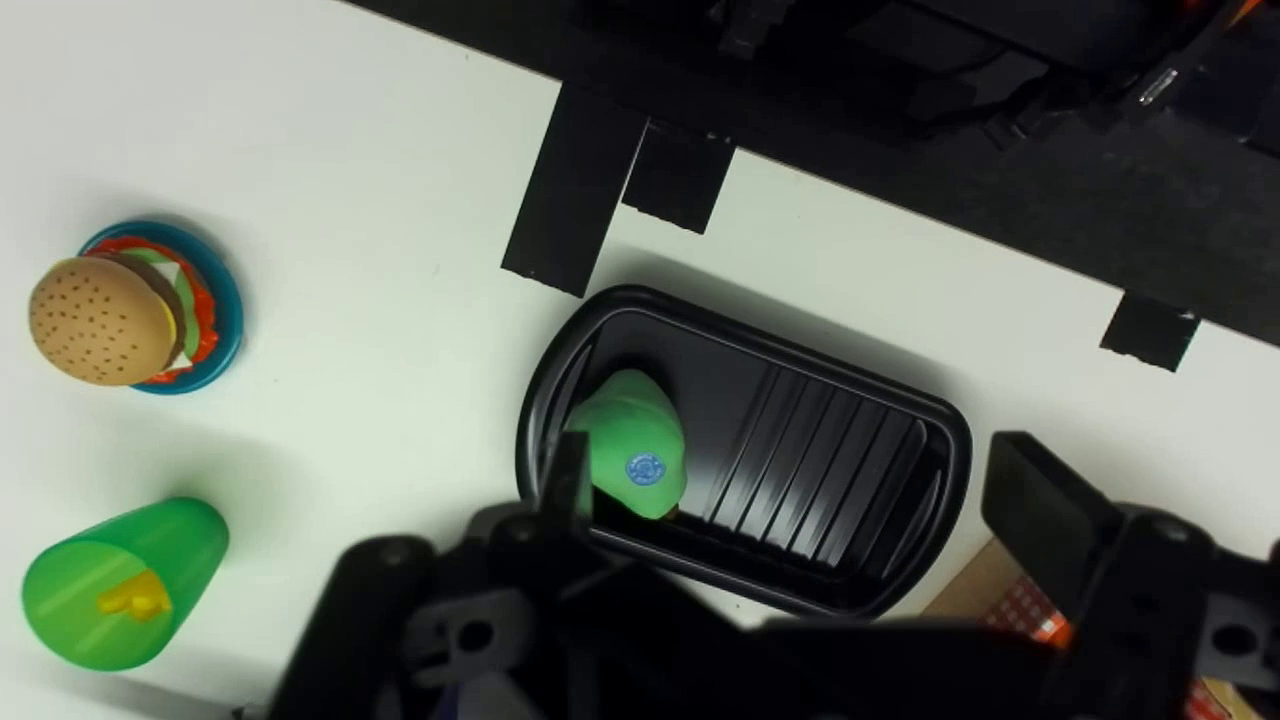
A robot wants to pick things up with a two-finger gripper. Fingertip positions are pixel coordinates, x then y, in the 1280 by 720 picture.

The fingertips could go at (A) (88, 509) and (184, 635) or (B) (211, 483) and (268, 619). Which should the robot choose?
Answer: A

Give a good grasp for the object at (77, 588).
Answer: [[83, 514], [201, 625]]

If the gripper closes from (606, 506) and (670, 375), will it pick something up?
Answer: Yes

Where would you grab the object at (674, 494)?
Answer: [[585, 464], [702, 424]]

